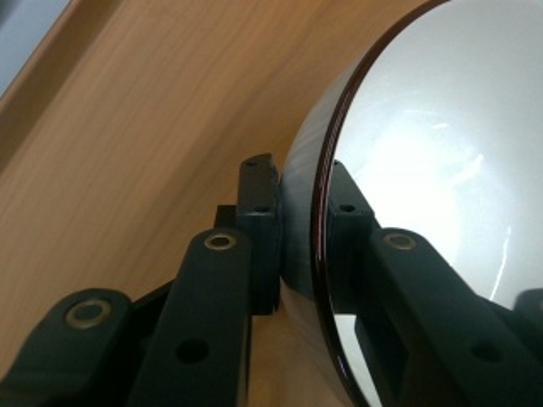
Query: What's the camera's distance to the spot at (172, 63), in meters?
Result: 0.137 m
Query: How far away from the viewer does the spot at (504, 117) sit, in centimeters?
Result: 12.8 cm
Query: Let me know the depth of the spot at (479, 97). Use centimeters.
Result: 12.6 cm
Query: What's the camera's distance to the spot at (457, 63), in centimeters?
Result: 11.8 cm
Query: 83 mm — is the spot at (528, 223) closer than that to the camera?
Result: No
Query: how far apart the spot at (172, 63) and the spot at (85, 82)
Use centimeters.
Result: 3.2 cm
